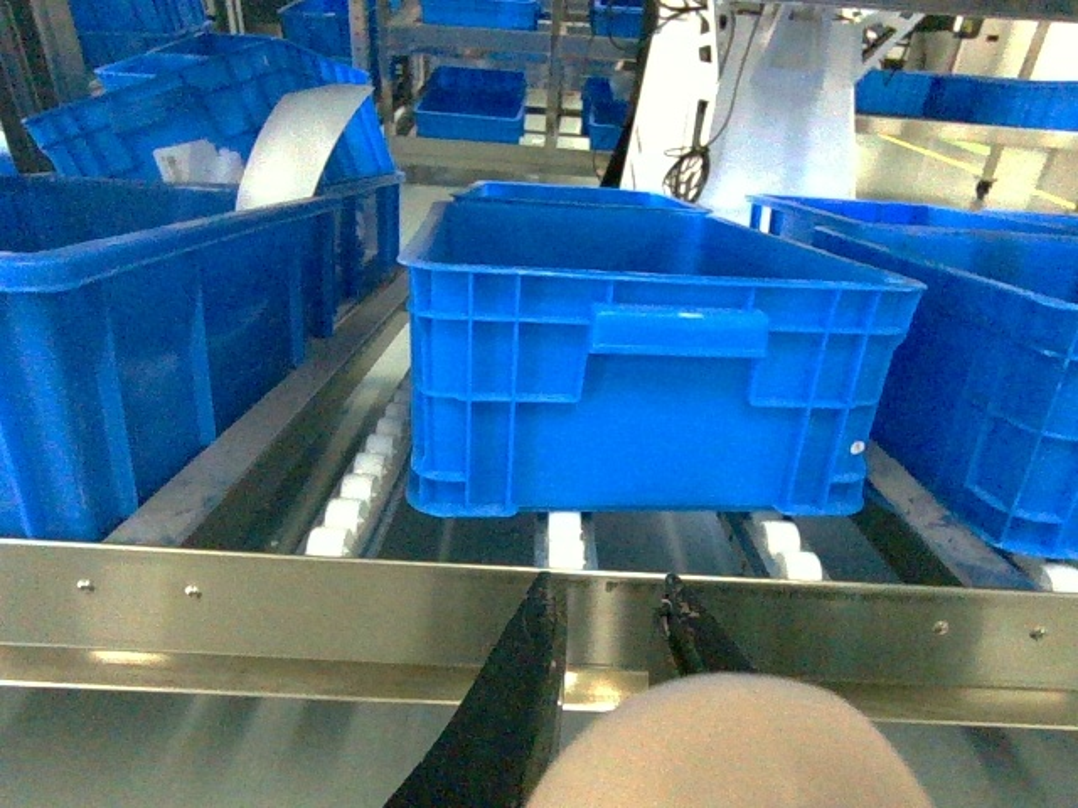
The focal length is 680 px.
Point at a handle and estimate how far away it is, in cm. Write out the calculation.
Position in the image: (624, 329)
Edges: (591, 328), (767, 334)
Span in pixels = √((767 - 591)² + (334 - 328)²) = 176 px
Actual span ≈ 10.1 cm
Distance from the camera = focal length · actual span / span in pixels = 680 · 10.1 / 176 = 39.0 cm
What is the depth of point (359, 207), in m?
0.781
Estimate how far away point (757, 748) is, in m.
0.063
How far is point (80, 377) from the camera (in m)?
0.334
